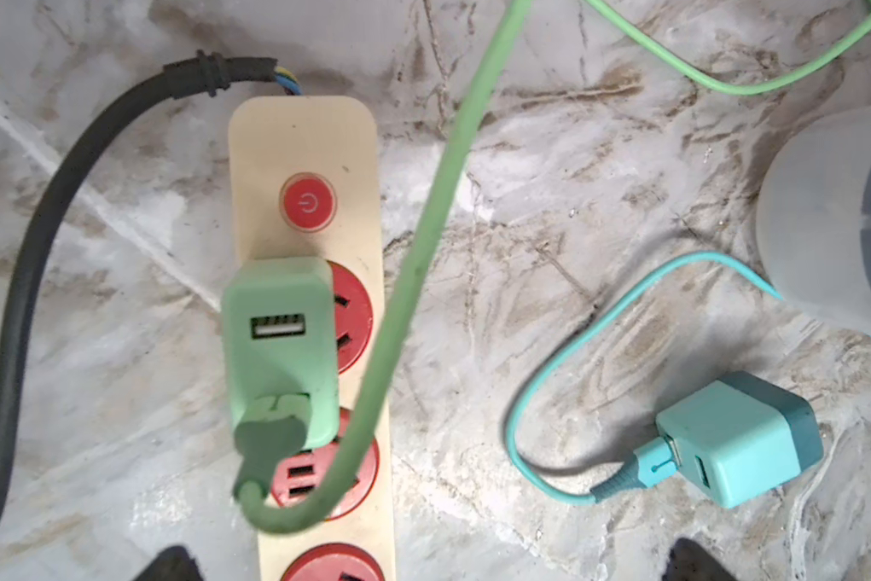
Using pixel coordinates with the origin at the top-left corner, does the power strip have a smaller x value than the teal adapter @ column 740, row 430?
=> yes
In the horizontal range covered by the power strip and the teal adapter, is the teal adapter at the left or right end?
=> right
